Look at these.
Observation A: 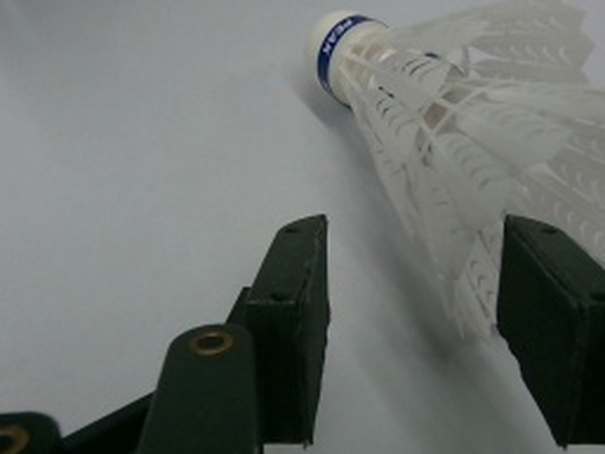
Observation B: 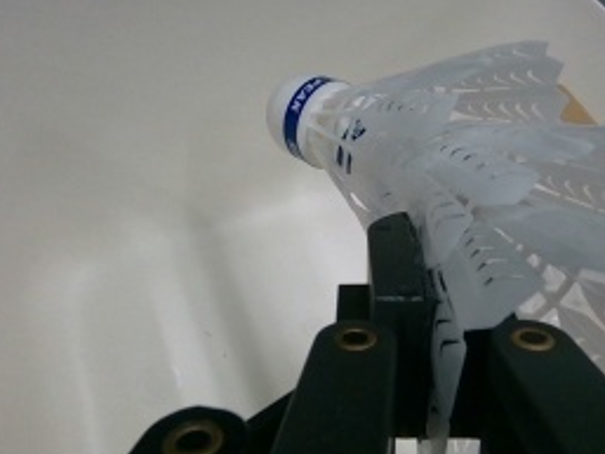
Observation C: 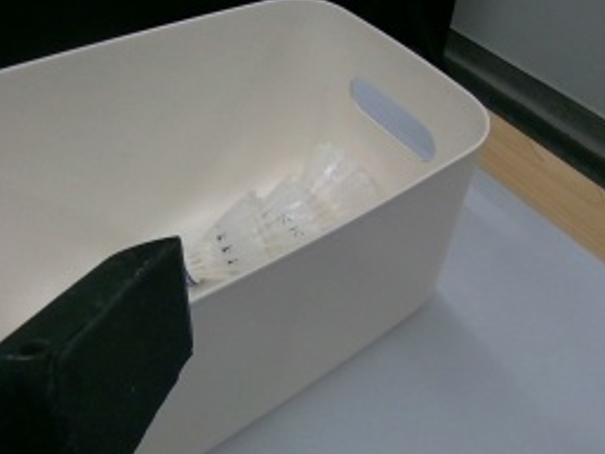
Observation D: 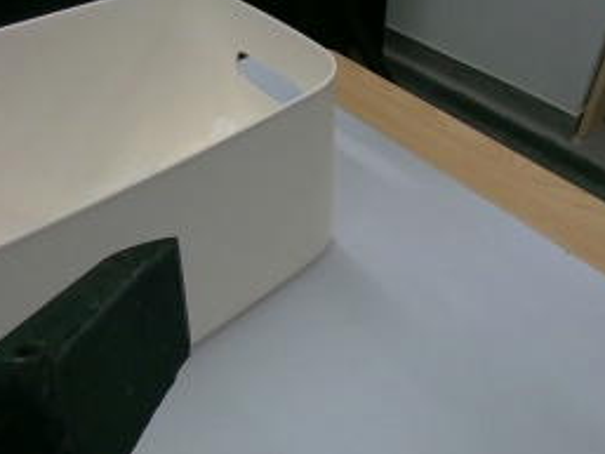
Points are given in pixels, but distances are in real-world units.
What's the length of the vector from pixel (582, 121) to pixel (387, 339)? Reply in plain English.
Pixel (387, 339) lies at a distance from pixel (582, 121) of about 131 cm.

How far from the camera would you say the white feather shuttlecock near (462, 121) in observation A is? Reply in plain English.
The white feather shuttlecock near (462, 121) in observation A sits 9 cm from the camera.

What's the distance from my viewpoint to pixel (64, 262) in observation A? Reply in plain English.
Seen from the camera, pixel (64, 262) in observation A lies at a depth of 14 cm.

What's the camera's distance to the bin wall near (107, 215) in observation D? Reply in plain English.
The bin wall near (107, 215) in observation D lies at roughly 23 cm from the camera.

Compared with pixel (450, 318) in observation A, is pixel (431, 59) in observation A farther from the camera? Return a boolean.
False

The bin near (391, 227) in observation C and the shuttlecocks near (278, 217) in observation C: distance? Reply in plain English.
As the crow flies, the bin near (391, 227) in observation C to the shuttlecocks near (278, 217) in observation C is 12 cm.

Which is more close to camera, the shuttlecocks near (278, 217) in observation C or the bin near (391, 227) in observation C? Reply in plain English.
Of the shuttlecocks near (278, 217) in observation C and the bin near (391, 227) in observation C, the one in front from the camera's view is the bin.

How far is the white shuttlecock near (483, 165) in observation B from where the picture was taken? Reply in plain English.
The white shuttlecock near (483, 165) in observation B lies at roughly 12 cm from the camera.

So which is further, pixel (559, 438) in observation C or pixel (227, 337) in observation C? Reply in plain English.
Measured from the camera, the farther of pixel (559, 438) in observation C and pixel (227, 337) in observation C is pixel (559, 438) in observation C.

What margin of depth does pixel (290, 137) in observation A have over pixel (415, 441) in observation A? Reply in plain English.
The depth gap between pixel (415, 441) in observation A and the farther pixel (290, 137) in observation A is 5 cm.

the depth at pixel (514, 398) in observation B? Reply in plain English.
Seen from the camera, pixel (514, 398) in observation B lies at a depth of 6 cm.

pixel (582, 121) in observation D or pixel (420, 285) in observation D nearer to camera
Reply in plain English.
Comparing pixel (582, 121) in observation D and pixel (420, 285) in observation D, the smaller distance from the camera belongs to pixel (420, 285) in observation D.

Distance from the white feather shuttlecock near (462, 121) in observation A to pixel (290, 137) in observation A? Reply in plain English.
The distance of pixel (290, 137) in observation A from the white feather shuttlecock near (462, 121) in observation A is about 8 cm.

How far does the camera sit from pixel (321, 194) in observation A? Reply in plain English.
From where the picture was taken, pixel (321, 194) in observation A is about 15 cm away.

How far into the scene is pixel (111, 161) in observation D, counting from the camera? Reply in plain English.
The scene depth at pixel (111, 161) in observation D is 41 cm.

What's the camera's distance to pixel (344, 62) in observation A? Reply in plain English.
In camera coordinates, pixel (344, 62) in observation A has a depth of 13 cm.

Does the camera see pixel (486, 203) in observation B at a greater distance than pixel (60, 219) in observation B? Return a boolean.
False

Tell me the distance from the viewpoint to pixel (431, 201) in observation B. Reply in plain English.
Along the camera's viewing axis, pixel (431, 201) in observation B is 10 cm out.

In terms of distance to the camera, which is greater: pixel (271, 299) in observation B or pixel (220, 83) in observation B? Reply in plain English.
Looking at pixel (271, 299) in observation B and pixel (220, 83) in observation B, the one further back is pixel (271, 299) in observation B.

